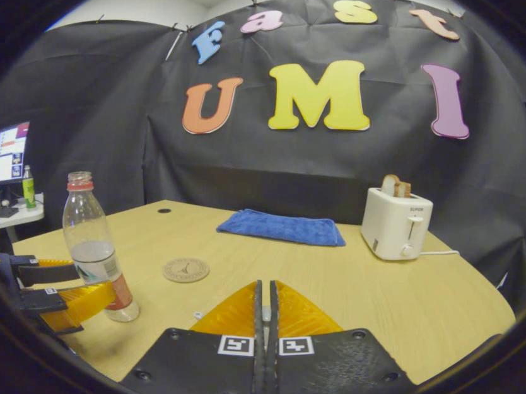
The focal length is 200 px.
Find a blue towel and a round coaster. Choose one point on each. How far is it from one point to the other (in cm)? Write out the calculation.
Blue towel: at (280, 227), depth ≈ 56.8 cm
Round coaster: at (186, 270), depth ≈ 33.6 cm
Offset across the image ≈ 19.9 cm
Depth offset = 56.8 − 33.6 = 23.2 cm
Distance = √(offset across the image² + depth offset²) = √(19.9² + 23.2²) = 30.6 cm
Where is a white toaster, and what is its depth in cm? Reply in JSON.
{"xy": [396, 223], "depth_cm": 36.3}
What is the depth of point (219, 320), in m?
0.085
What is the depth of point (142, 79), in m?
0.826
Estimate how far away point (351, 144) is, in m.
0.580
